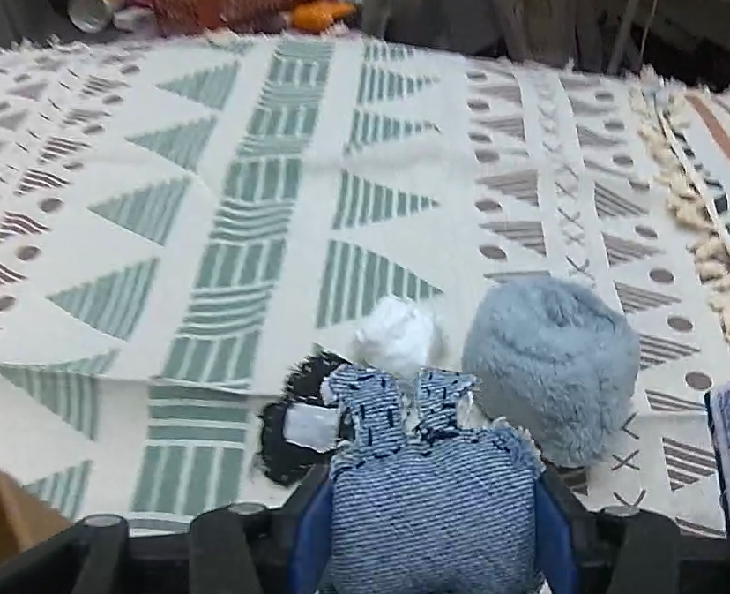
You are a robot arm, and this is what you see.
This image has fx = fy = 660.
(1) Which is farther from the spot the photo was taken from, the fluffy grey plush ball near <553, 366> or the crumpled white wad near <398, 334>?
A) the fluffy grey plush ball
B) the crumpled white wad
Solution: B
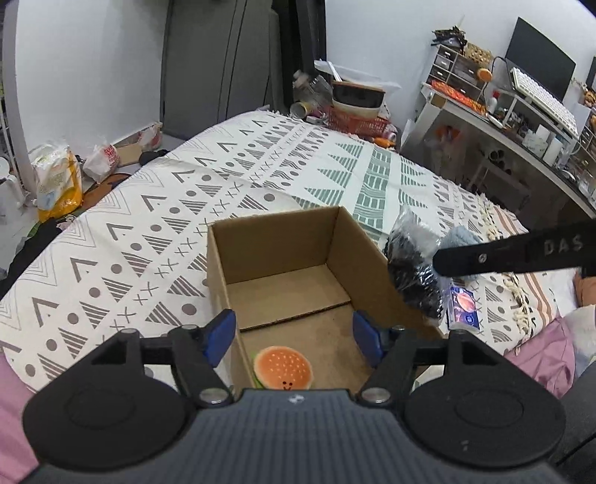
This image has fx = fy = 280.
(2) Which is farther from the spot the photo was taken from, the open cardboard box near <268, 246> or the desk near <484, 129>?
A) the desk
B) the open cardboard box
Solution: A
